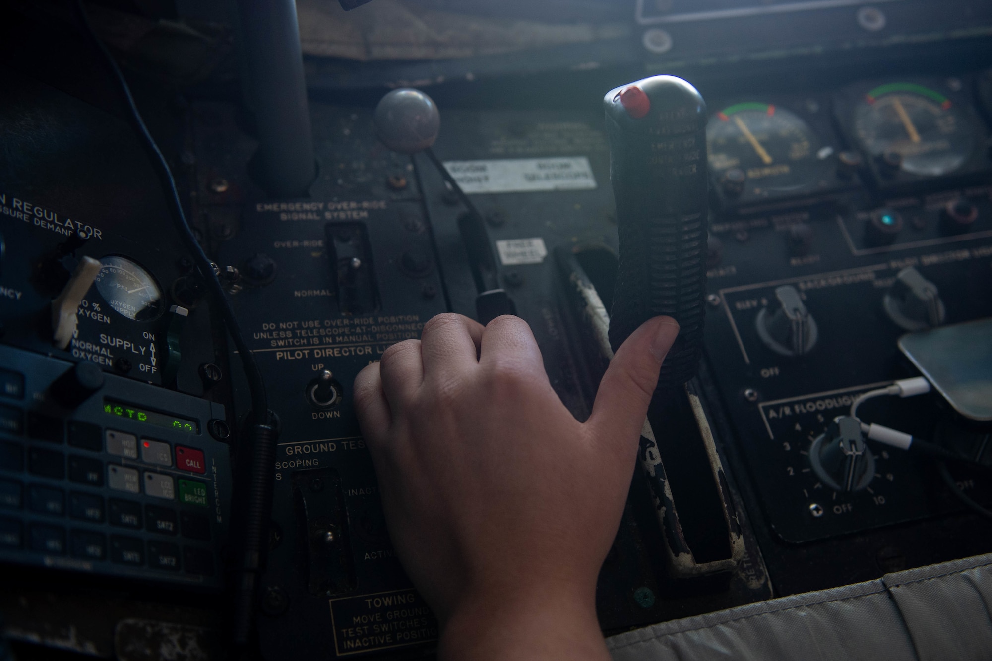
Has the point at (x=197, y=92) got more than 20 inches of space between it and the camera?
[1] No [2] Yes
1

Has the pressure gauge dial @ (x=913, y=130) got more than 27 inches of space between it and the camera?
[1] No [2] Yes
1

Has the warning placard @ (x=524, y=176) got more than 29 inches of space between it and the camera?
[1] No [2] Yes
1

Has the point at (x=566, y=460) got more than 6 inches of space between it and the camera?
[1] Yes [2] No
1

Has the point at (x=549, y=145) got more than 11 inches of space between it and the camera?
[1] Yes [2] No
1

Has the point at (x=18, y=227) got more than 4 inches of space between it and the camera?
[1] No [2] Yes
2

